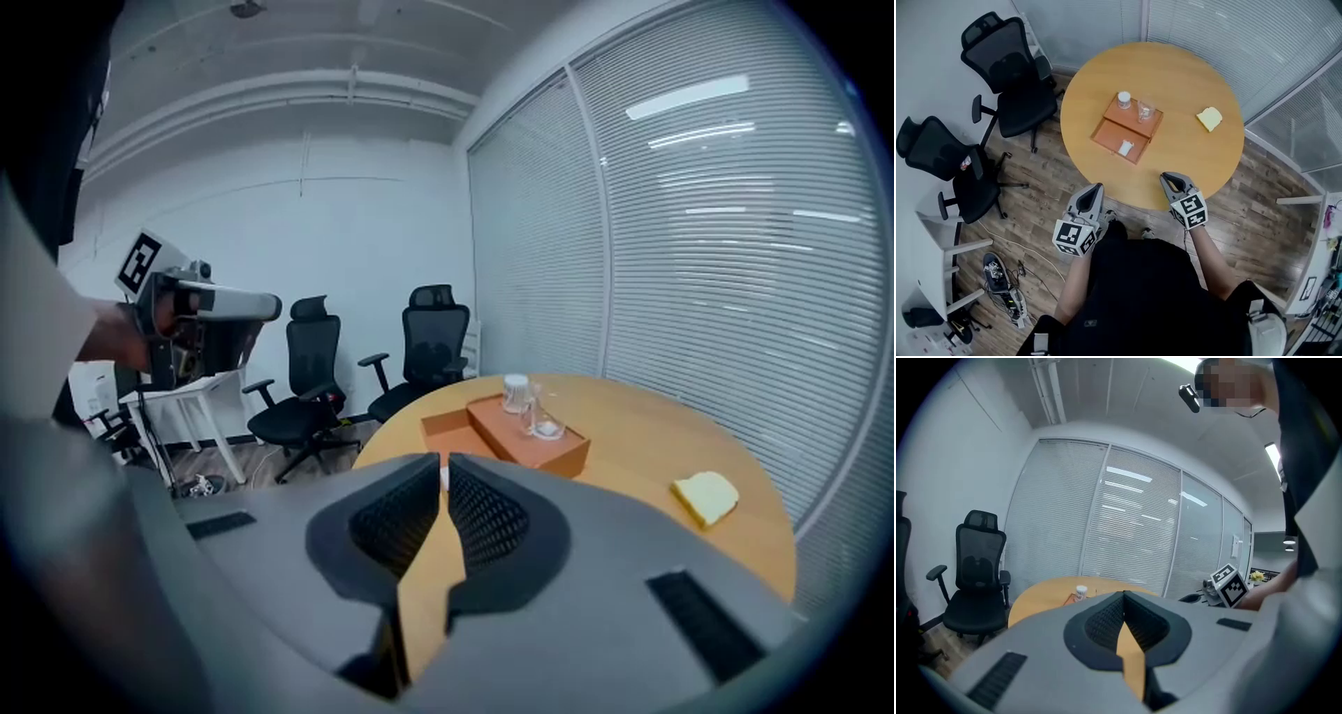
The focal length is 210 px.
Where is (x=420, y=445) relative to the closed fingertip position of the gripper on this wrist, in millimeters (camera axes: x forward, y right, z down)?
(343, -57, 158)

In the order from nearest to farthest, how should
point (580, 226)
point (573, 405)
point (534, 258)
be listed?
point (573, 405) → point (580, 226) → point (534, 258)

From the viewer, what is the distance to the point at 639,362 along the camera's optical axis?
0.68 m

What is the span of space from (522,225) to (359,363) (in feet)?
4.21

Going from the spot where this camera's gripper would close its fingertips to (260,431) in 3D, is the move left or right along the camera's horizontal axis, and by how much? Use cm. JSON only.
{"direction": "left", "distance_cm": 104.8}

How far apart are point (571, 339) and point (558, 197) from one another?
2.423 ft

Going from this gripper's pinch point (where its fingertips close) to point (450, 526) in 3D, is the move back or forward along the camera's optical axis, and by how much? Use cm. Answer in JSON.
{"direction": "forward", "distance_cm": 15.2}

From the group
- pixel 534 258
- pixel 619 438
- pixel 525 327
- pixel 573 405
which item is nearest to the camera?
pixel 619 438

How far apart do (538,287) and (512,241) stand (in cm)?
37.6

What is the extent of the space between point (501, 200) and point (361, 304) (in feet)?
4.24

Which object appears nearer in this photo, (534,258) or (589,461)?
(589,461)

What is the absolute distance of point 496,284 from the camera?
1.45m

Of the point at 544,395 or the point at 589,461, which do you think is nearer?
the point at 589,461

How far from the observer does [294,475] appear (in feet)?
3.68

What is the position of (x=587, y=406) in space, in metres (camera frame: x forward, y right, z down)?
(0.562, 0.424, 0.166)

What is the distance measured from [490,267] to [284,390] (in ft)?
6.29

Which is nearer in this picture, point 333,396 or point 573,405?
point 573,405

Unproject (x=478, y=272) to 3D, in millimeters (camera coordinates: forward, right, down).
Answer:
(1631, 246, -646)

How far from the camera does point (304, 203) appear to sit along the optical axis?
1251 mm

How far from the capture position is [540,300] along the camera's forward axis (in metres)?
1.13

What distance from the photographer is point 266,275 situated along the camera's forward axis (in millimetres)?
1259

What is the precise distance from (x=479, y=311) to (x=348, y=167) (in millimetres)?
1648

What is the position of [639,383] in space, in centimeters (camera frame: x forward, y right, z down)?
(68.1, 78.0, 13.1)

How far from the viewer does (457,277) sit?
1794 mm

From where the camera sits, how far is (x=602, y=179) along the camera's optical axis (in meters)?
0.62

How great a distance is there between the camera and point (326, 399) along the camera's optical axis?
42.50 inches

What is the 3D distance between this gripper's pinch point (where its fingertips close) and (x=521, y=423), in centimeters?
34.1
